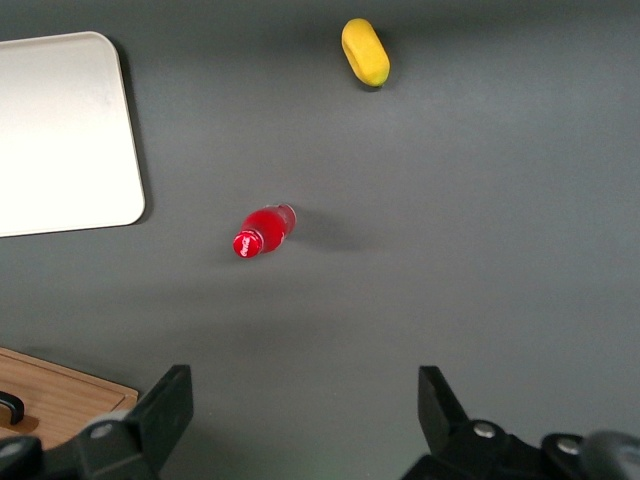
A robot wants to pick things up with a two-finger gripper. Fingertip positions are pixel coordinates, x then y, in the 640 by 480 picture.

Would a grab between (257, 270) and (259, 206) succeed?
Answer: Yes

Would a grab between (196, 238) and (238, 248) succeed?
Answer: No

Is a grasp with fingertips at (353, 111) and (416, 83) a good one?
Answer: No

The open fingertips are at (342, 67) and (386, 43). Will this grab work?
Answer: Yes

